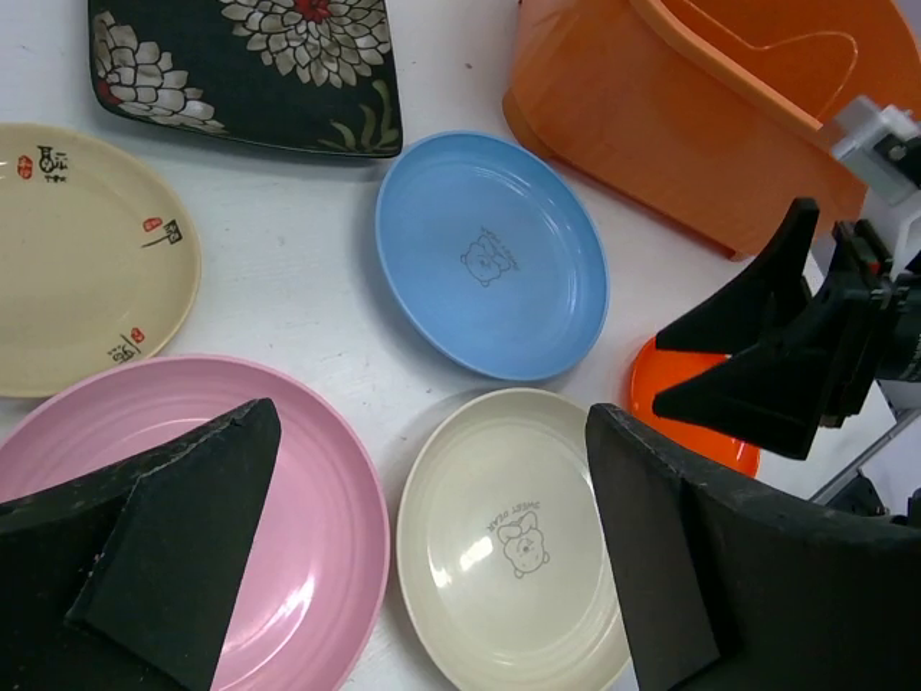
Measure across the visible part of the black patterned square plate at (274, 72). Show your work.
Real size ≈ 19.6 cm
Opposite edges: (92, 78), (395, 78)
Size in pixels = 395 − 92 = 303 px
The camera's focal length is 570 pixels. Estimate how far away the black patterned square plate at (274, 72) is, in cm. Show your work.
Depth = focal length × real size ÷ size in pixels = 570 × 19.6 ÷ 303 = 36.9 cm
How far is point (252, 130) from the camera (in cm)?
36.2
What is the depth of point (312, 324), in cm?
35.9
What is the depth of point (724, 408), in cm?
30.4
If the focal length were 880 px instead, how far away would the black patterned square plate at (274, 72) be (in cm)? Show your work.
Depth = focal length × real size ÷ size in pixels = 880 × 19.6 ÷ 303 = 56.9 cm
